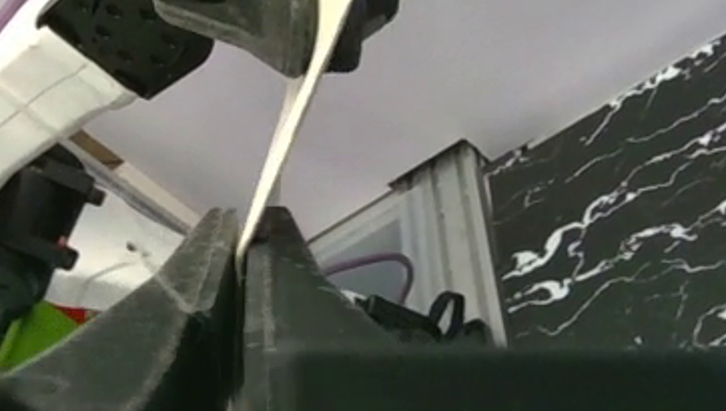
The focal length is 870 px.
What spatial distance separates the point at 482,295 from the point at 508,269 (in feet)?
0.101

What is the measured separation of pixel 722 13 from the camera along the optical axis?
2.414ft

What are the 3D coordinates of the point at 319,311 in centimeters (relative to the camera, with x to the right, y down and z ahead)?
(-0.5, 1.1, 9.5)

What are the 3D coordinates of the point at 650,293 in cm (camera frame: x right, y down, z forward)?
(19.8, 5.9, 63.1)

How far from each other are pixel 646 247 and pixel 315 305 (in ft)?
1.966

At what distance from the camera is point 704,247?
0.624 metres

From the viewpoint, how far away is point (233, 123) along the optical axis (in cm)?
84.8

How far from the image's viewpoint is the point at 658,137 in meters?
0.709

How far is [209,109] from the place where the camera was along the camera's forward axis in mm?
835

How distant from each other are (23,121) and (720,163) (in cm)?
49.1

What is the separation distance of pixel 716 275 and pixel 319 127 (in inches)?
15.32

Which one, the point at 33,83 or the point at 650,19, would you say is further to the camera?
the point at 650,19

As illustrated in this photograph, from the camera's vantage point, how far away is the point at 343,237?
36.47 inches

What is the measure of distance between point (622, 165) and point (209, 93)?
0.376 m

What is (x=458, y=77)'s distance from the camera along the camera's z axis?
81.0 cm

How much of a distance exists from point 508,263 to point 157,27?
0.474 m

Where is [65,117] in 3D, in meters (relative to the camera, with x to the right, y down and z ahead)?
(-0.138, -0.041, 0.389)

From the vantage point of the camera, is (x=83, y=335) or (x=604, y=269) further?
(x=604, y=269)

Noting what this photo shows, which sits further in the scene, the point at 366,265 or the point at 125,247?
the point at 366,265

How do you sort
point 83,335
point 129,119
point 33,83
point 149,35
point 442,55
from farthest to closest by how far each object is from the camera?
point 129,119 > point 442,55 > point 33,83 > point 149,35 > point 83,335

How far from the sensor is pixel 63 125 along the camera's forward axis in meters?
0.394

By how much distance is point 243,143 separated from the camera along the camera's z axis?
34.01 inches

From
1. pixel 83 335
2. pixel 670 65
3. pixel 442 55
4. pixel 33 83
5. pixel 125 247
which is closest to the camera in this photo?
pixel 83 335
